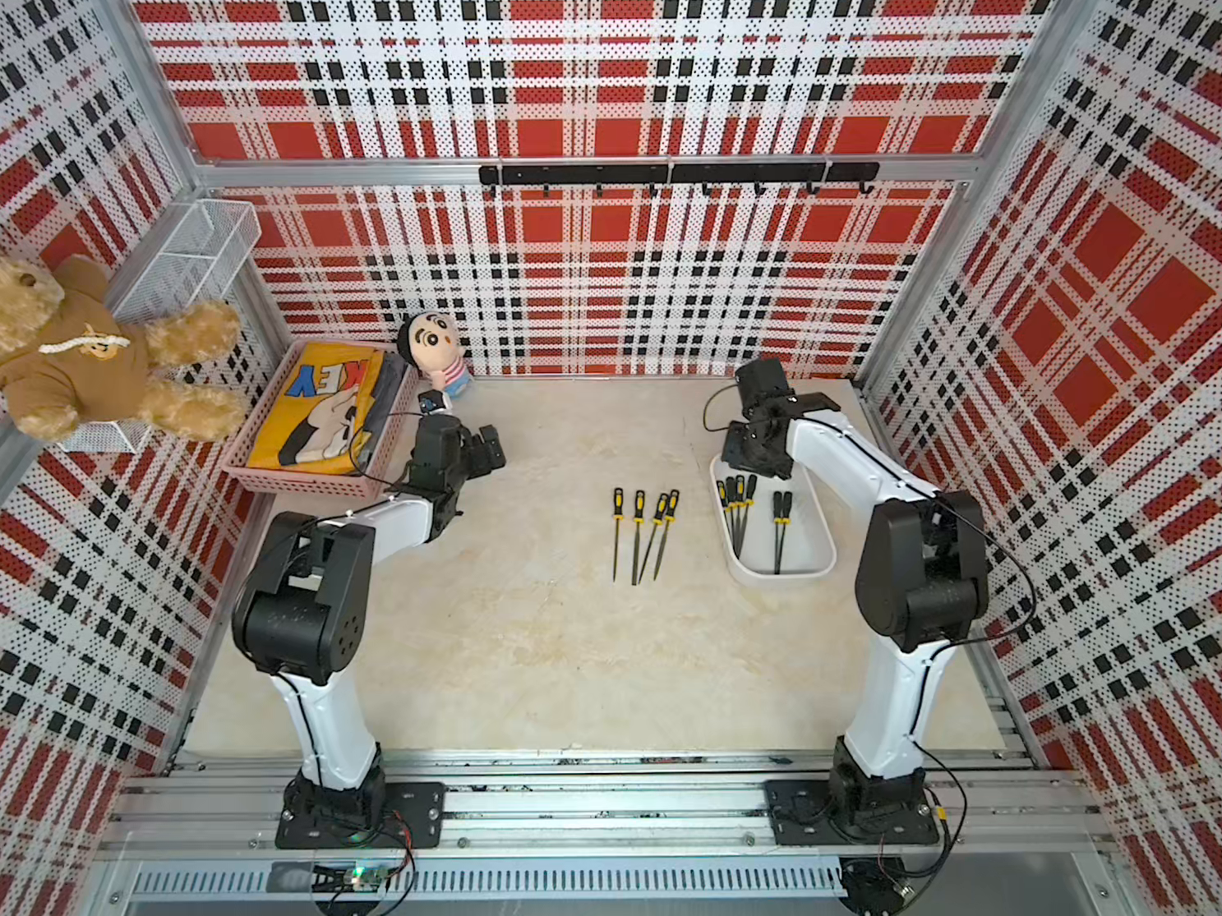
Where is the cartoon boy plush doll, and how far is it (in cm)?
(429, 338), 110.6 cm
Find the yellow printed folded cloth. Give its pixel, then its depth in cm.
(319, 417), 108.7 cm
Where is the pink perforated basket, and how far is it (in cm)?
(322, 483), 102.1 cm
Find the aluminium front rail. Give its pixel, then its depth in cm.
(613, 796), 77.5 cm
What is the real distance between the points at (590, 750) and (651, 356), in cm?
76.3
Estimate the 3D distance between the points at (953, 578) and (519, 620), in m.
0.582
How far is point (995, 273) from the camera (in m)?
0.924
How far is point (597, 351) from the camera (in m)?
1.257
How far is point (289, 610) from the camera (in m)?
0.511
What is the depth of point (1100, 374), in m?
0.740
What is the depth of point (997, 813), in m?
0.758
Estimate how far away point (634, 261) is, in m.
1.084
